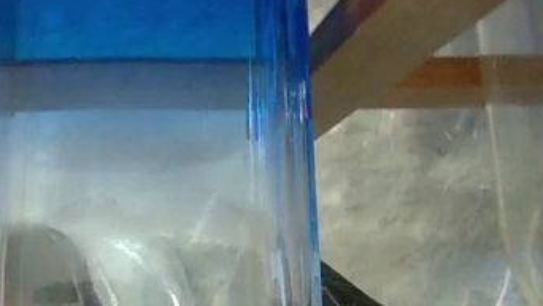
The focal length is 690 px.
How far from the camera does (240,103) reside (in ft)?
0.36

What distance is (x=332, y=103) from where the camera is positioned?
155 mm

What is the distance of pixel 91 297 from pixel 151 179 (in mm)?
20

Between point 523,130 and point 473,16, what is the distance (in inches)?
5.03

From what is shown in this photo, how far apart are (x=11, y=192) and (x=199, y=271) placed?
31mm

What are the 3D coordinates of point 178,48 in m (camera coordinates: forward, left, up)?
(0.110, 0.015, 0.017)

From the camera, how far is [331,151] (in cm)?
27.6

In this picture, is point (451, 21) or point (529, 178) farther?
point (529, 178)

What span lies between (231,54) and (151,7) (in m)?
0.01

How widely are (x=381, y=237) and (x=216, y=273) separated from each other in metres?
0.16

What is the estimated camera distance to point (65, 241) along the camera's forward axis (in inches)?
3.96

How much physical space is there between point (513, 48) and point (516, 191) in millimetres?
66

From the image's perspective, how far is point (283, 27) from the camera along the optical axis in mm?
115

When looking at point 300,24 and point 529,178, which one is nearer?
point 300,24

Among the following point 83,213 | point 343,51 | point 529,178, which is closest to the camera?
point 83,213

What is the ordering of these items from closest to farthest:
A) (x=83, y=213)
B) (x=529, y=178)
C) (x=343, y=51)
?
1. (x=83, y=213)
2. (x=343, y=51)
3. (x=529, y=178)

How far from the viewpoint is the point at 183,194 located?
0.346 ft

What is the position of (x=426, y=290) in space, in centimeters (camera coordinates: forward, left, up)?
(24.7, -5.2, -4.8)

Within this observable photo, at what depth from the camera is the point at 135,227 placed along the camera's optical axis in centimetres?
10.3

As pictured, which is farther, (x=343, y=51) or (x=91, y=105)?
(x=343, y=51)

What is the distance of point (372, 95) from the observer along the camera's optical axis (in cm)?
15.1

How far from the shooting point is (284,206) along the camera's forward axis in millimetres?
108

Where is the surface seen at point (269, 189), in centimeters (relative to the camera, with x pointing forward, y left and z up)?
(10.8, 0.1, -0.6)
